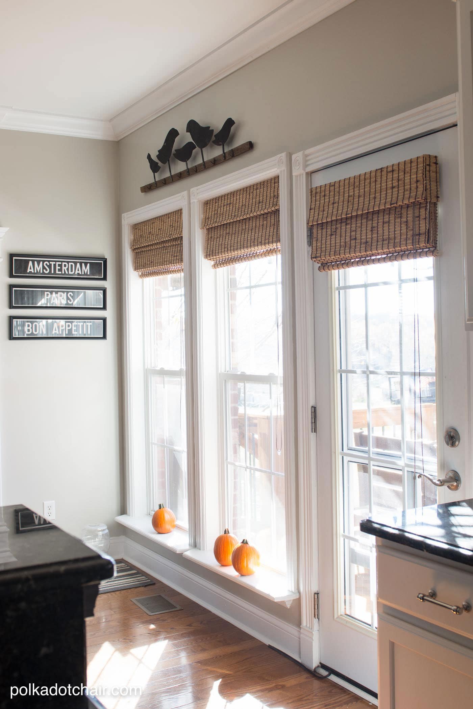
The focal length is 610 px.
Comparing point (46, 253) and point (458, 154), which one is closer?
point (458, 154)

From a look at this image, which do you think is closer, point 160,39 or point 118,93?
point 160,39

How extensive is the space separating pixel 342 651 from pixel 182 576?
4.28ft

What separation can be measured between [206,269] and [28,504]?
1904 millimetres

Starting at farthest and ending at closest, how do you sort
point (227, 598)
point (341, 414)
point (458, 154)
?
point (227, 598), point (341, 414), point (458, 154)

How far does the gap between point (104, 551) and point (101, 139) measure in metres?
2.77

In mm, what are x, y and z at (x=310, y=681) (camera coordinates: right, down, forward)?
(305, 1337, 2510)

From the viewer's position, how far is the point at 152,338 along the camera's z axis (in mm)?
4121

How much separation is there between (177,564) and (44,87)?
2876mm

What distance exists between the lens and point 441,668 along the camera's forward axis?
1.42 m

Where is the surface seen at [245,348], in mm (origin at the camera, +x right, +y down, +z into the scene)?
(45, -33, 3227)

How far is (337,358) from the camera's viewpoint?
8.28 ft

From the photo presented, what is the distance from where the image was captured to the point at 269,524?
119 inches

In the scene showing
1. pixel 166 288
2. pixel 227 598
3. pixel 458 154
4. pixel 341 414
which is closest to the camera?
pixel 458 154

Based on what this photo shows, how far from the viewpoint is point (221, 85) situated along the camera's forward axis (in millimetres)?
3160

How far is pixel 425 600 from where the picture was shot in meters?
1.45

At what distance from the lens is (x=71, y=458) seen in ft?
13.3

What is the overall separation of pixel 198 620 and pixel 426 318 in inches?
78.5

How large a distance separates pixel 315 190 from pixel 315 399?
871mm

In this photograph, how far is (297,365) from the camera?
8.79 feet

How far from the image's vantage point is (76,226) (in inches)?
161

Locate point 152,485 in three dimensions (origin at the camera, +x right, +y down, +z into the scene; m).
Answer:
(-0.57, 0.88, 4.13)

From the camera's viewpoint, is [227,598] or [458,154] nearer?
[458,154]
